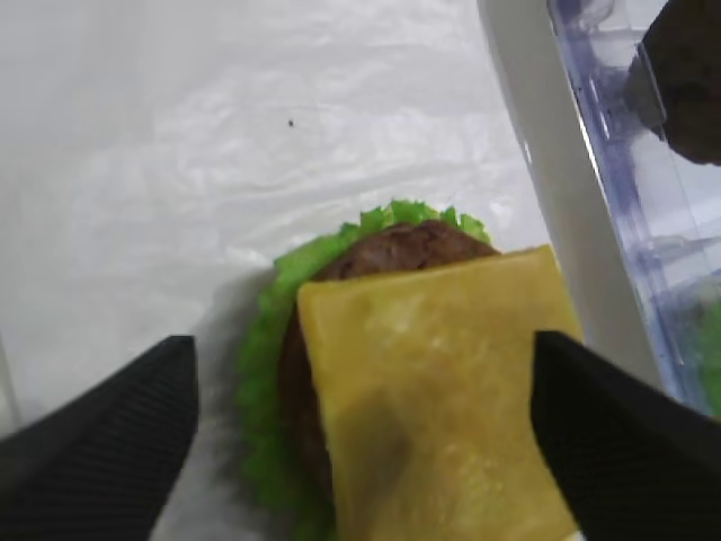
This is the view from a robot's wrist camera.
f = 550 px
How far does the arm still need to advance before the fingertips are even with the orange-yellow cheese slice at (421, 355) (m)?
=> 0.028
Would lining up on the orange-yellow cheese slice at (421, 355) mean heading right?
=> yes
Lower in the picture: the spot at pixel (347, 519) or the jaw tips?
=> the spot at pixel (347, 519)
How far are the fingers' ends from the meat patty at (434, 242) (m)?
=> 0.057
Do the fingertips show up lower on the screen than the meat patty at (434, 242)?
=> yes
